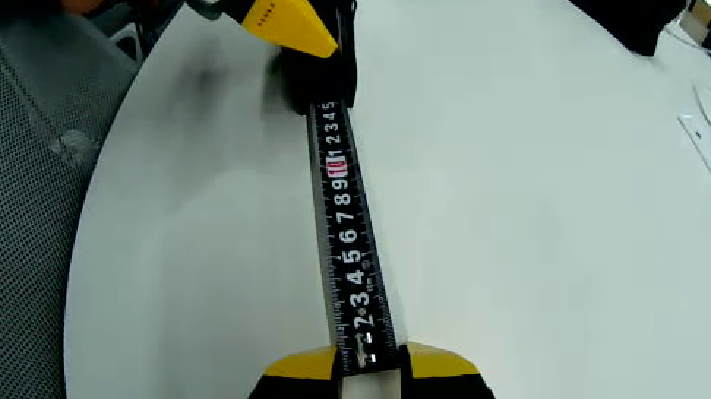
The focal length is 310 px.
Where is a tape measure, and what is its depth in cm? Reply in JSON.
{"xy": [354, 287], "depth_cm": 12.3}
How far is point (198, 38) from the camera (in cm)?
26.7
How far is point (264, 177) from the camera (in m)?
0.169
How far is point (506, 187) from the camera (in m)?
0.159
